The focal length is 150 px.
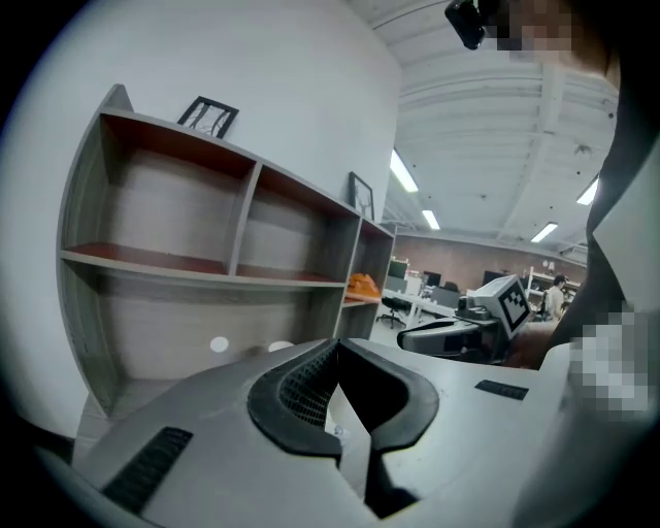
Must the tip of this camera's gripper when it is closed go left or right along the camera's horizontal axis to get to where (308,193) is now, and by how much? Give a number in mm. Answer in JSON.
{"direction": "left", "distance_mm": 66}

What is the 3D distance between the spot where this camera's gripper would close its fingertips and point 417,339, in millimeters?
121

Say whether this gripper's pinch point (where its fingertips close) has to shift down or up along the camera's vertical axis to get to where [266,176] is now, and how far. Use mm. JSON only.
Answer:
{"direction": "up", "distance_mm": 236}

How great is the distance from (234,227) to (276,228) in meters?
0.165

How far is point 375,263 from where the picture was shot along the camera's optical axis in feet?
2.209

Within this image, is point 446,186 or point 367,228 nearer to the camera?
point 367,228

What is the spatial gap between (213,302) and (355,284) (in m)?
0.427

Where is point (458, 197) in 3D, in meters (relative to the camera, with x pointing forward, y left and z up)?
(2.533, -2.543, 1.351)

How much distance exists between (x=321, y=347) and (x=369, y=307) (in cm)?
60.9

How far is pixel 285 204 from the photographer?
414 mm

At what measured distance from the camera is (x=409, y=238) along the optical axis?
4880 millimetres

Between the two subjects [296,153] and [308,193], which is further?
[296,153]

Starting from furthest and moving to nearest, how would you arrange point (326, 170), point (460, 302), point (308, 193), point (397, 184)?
point (397, 184)
point (326, 170)
point (308, 193)
point (460, 302)

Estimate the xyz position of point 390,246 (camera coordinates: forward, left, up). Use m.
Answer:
(0.634, -0.241, 0.071)

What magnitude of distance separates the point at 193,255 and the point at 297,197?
29.0cm

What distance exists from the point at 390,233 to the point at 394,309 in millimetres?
2865

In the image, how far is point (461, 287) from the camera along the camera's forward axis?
3.769m

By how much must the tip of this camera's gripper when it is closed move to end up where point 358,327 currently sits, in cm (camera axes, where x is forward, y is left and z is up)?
(57.8, -10.8, -24.2)

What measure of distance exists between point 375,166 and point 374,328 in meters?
2.690

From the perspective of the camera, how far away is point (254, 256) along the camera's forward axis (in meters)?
0.382

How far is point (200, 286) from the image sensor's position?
297mm

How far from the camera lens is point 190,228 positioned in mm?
262

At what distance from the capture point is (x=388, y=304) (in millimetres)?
3105

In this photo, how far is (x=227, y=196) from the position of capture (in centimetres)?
30.4

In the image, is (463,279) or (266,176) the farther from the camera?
(463,279)

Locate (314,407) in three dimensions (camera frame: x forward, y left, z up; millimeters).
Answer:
(73, 12, -86)

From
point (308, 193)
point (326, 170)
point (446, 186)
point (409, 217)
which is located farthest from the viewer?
point (409, 217)
